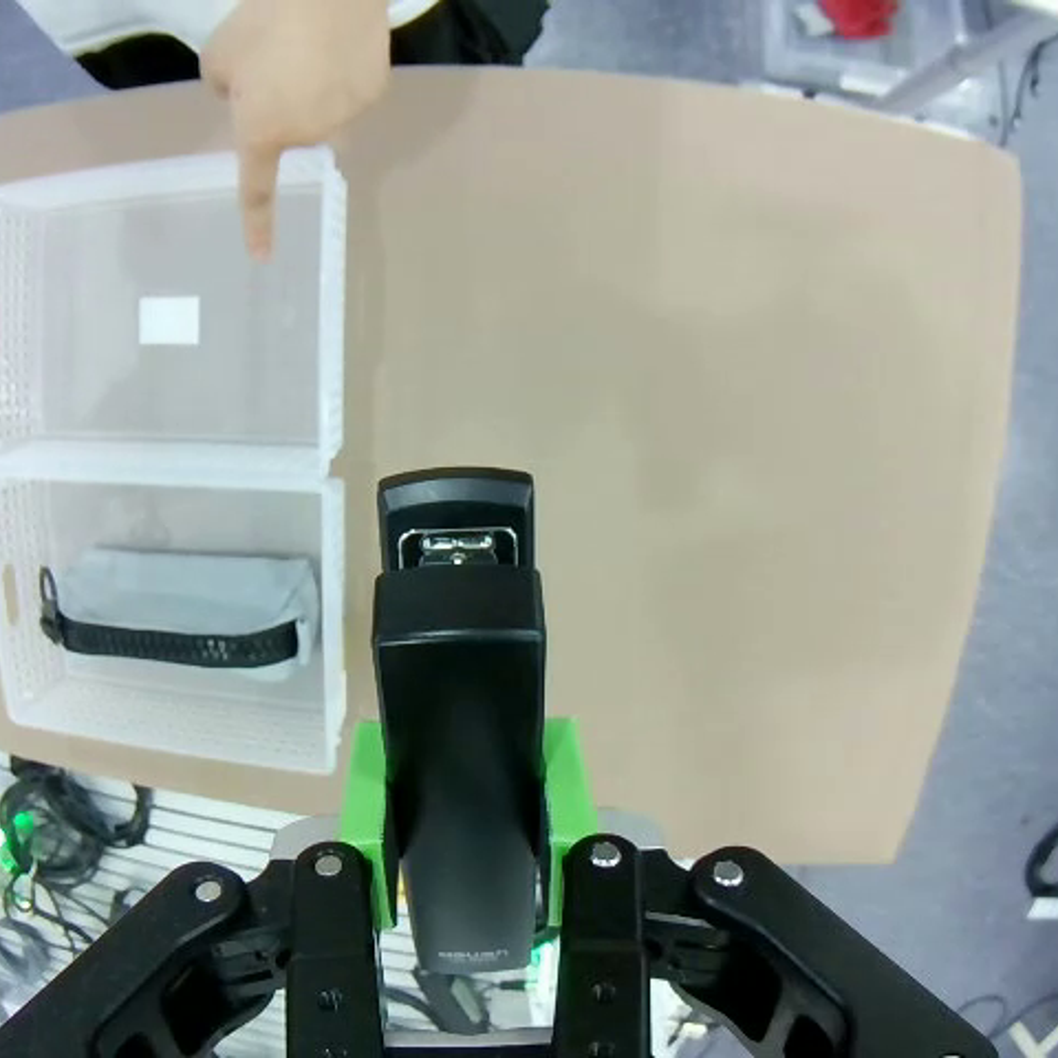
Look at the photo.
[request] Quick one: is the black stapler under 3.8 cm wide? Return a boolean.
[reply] true
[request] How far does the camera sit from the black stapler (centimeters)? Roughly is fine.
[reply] 11 cm or so.
